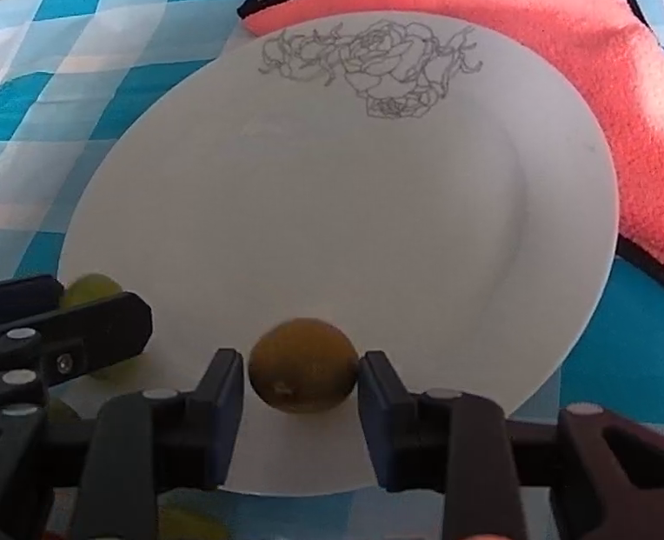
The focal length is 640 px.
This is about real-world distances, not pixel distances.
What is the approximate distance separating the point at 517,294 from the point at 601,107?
0.249ft

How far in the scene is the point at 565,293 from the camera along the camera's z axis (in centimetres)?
17.9

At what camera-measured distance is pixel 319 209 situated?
0.235 m

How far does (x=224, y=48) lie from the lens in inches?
12.76

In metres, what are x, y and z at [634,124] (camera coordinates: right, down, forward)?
(0.102, -0.046, 0.196)

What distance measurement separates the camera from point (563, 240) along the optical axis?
7.51 inches

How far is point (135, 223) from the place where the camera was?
0.249 m

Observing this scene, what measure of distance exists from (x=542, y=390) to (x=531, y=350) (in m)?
0.021

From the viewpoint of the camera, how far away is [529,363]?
0.560 ft

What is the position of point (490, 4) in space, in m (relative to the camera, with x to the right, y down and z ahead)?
(0.069, -0.111, 0.252)

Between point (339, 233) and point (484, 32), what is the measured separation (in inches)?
4.08

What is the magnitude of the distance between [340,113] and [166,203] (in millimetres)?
79

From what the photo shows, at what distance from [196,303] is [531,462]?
0.156 metres

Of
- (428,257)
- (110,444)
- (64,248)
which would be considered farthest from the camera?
(64,248)

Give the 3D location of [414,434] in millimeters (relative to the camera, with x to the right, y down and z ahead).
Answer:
(13, 26, 100)

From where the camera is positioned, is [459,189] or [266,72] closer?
[459,189]

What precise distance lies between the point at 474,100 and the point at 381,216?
60mm

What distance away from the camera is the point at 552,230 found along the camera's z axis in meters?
0.195

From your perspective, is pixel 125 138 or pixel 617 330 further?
pixel 125 138

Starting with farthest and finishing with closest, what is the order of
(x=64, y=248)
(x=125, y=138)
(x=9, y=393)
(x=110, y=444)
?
(x=125, y=138)
(x=64, y=248)
(x=9, y=393)
(x=110, y=444)

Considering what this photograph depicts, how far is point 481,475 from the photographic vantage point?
0.248 ft

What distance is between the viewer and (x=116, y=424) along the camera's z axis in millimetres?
86

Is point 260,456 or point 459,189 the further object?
point 459,189
